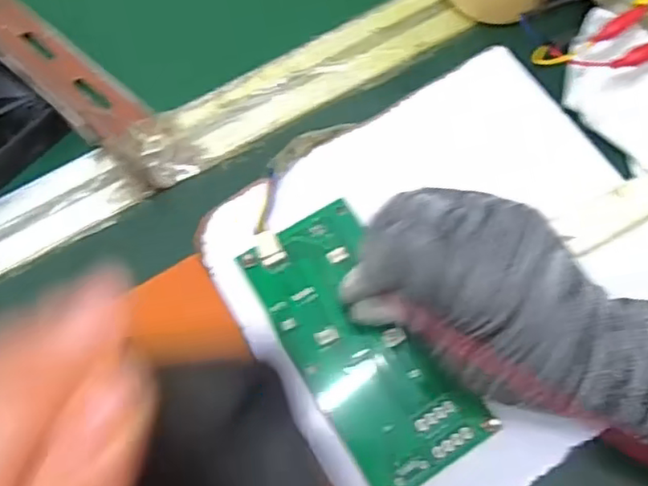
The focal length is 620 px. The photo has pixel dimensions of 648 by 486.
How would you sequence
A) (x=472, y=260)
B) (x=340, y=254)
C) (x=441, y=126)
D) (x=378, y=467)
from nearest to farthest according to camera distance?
1. (x=472, y=260)
2. (x=378, y=467)
3. (x=340, y=254)
4. (x=441, y=126)

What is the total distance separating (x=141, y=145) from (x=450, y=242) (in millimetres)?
190

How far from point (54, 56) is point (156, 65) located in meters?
0.141

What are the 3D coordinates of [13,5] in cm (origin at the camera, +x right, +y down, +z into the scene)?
(-20.2, -15.4, 39.2)

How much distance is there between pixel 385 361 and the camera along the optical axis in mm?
296

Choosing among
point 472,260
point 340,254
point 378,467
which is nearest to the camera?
point 472,260

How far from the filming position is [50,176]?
1.130 feet

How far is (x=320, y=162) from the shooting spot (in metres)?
0.336

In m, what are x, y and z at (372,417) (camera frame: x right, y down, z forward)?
(0.022, 0.080, 0.289)

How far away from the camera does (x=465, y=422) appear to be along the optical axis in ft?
0.948

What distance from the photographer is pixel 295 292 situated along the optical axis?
0.308m

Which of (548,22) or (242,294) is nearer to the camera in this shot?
(242,294)

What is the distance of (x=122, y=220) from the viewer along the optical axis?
34.0 cm

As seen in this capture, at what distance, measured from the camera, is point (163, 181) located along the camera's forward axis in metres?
0.342

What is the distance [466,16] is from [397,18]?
0.143 ft

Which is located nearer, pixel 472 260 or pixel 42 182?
pixel 472 260

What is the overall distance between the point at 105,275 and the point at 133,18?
250 mm

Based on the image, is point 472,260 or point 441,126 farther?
point 441,126

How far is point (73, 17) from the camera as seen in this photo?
0.465 metres

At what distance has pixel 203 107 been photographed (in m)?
0.368

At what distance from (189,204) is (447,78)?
16.4 centimetres

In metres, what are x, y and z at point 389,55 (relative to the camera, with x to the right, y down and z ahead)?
(0.040, -0.116, 0.381)

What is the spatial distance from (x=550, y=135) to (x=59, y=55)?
11.59 inches
